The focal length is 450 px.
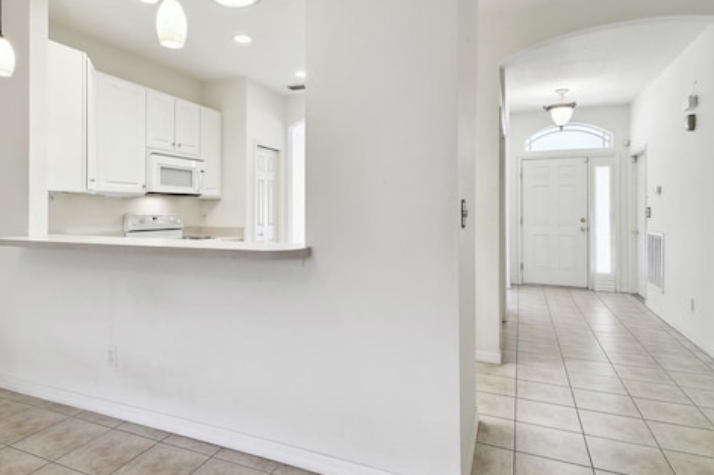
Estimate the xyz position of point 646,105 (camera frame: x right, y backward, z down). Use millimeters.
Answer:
(3611, -5768, -1673)

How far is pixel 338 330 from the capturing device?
6.62 feet

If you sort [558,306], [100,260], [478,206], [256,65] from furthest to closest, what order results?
[558,306] → [256,65] → [478,206] → [100,260]

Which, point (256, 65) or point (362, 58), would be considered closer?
point (362, 58)

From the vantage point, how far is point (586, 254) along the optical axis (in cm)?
710

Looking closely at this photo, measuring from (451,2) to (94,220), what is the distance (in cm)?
365

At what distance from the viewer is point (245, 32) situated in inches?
152

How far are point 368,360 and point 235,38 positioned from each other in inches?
131

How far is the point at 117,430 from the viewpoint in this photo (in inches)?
96.1

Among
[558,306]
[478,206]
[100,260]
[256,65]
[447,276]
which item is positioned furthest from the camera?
[558,306]

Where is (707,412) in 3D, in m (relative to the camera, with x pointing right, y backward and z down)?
(2.09, -2.92, 1.04)

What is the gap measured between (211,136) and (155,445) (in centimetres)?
366

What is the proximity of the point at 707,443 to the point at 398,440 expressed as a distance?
1.74 m

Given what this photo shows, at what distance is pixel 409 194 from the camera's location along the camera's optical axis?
73.8 inches

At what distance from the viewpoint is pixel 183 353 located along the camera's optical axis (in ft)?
7.69

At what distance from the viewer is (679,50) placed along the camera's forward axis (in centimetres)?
454

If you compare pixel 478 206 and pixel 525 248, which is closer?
pixel 478 206

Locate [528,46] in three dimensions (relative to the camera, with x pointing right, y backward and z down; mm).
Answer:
(1281, -3370, -1442)

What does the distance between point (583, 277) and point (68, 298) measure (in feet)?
22.5

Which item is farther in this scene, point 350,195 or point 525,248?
point 525,248

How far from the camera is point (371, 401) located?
198 cm

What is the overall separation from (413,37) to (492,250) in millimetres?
2172

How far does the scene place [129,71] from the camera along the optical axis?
14.2 ft
